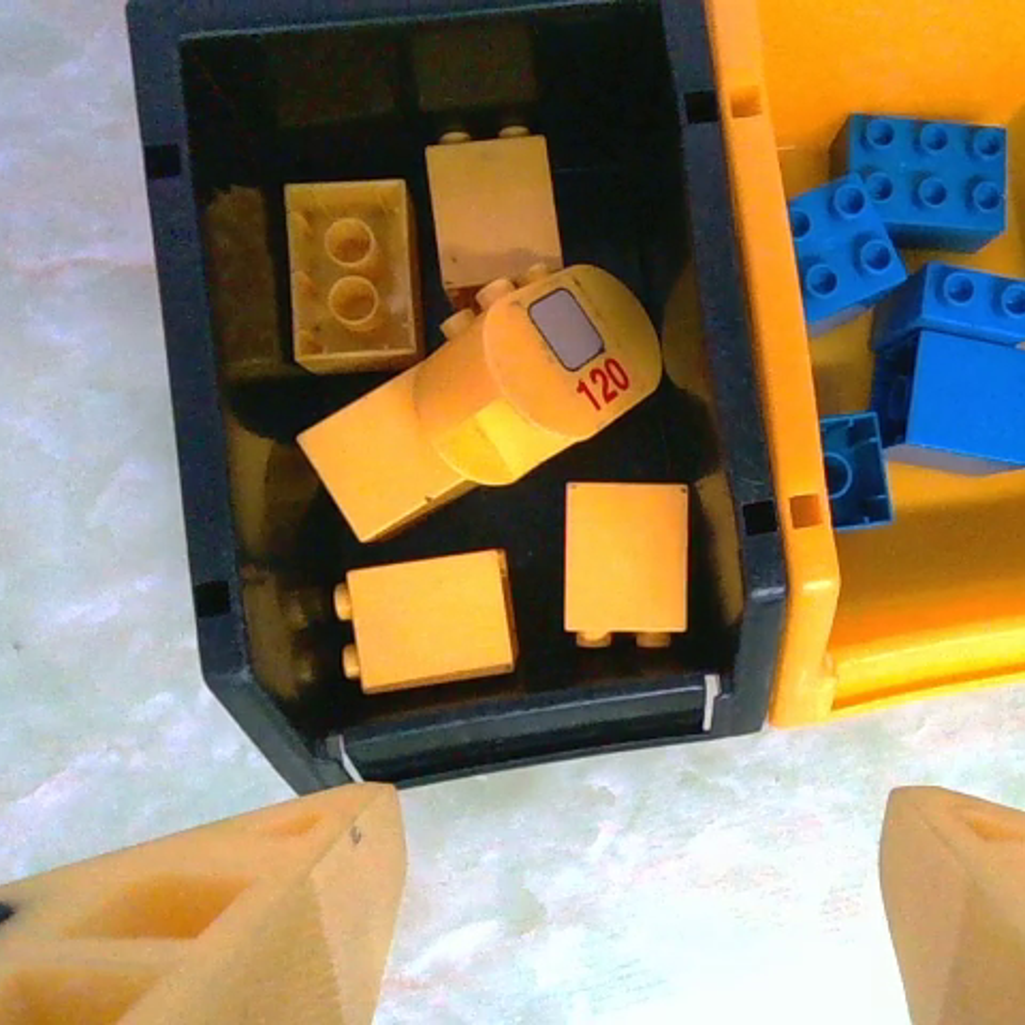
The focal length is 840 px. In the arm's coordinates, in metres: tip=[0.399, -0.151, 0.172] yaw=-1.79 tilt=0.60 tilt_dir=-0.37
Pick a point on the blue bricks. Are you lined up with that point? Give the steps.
Blue bricks: at (923, 182)
Where the gripper would land if it went straight down: (597, 668)
Error right in the picture: about 0.092 m
Error up in the picture: about 0.135 m
Picture right, in the arm's axes = (cos(yaw), sin(yaw)) = (cos(-1.79), sin(-1.79)) = (-0.217, -0.976)
Picture up, in the arm's axes = (-sin(yaw), cos(yaw)) = (0.976, -0.217)
Move = error right * picture right + error up * picture up = 0.092 * (-0.217, -0.976) + 0.135 * (0.976, -0.217) = (0.112, -0.119) m
Goal = tip + move = (0.399, -0.151) + (0.112, -0.119) = (0.511, -0.270) m
Distance to move = sqrt(0.112^2 + (-0.119)^2) = 0.163 m
Lined up (within 0.02 m)? 0.163 >= 0.02, so no
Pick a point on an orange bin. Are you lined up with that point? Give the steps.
Orange bin: at (803, 534)
Where the gripper would land if it went straight down: (597, 668)
Error right in the picture: about 0.041 m
Error up in the picture: about 0.032 m
Picture right, in the arm's axes = (cos(yaw), sin(yaw)) = (cos(-1.79), sin(-1.79)) = (-0.217, -0.976)
Picture up, in the arm's axes = (-sin(yaw), cos(yaw)) = (0.976, -0.217)
Move = error right * picture right + error up * picture up = 0.041 * (-0.217, -0.976) + 0.032 * (0.976, -0.217) = (0.022, -0.047) m
Goal = tip + move = (0.399, -0.151) + (0.022, -0.047) = (0.421, -0.198) m
Distance to move = sqrt(0.022^2 + (-0.047)^2) = 0.052 m
Lined up (within 0.02 m)? 0.052 >= 0.02, so no
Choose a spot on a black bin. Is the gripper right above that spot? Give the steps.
Black bin: at (195, 428)
Where the gripper would land if it went straight down: (597, 668)
Error right in the picture: about -0.083 m
Error up in the picture: about 0.051 m
Picture right, in the arm's axes = (cos(yaw), sin(yaw)) = (cos(-1.79), sin(-1.79)) = (-0.217, -0.976)
Picture up, in the arm's axes = (-sin(yaw), cos(yaw)) = (0.976, -0.217)
Move = error right * picture right + error up * picture up = -0.083 * (-0.217, -0.976) + 0.051 * (0.976, -0.217) = (0.068, 0.070) m
Goal = tip + move = (0.399, -0.151) + (0.068, 0.070) = (0.467, -0.081) m
Distance to move = sqrt(0.068^2 + 0.070^2) = 0.098 m
Lined up (within 0.02 m)? 0.098 >= 0.02, so no
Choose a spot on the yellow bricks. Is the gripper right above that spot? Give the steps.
Yellow bricks: at (428, 620)
Where the gripper would land if it went straight down: (597, 668)
Error right in the picture: about -0.042 m
Error up in the picture: about 0.011 m
Picture right, in the arm's axes = (cos(yaw), sin(yaw)) = (cos(-1.79), sin(-1.79)) = (-0.217, -0.976)
Picture up, in the arm's axes = (-sin(yaw), cos(yaw)) = (0.976, -0.217)
Move = error right * picture right + error up * picture up = -0.042 * (-0.217, -0.976) + 0.011 * (0.976, -0.217) = (0.020, 0.039) m
Goal = tip + move = (0.399, -0.151) + (0.020, 0.039) = (0.419, -0.112) m
Distance to move = sqrt(0.020^2 + 0.039^2) = 0.044 m
Lined up (within 0.02 m)? 0.044 >= 0.02, so no
